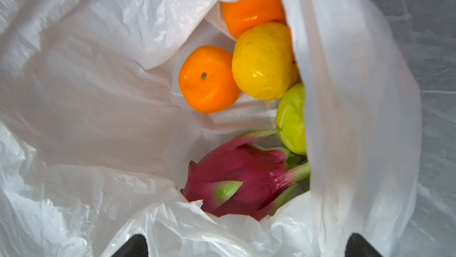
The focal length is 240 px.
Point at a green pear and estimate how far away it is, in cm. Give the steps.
Position in the image: (293, 121)
Endpoints: (290, 88), (291, 151)
Size in the image = sqrt((291 - 290)^2 + (151 - 88)^2) = 63 px
Actual size ≈ 5.9 cm
Depth = focal length * actual size / size in the image = 240 * 5.9 / 63 = 22.5 cm
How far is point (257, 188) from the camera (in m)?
0.219
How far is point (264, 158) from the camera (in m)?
0.234
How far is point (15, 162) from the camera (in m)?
0.168
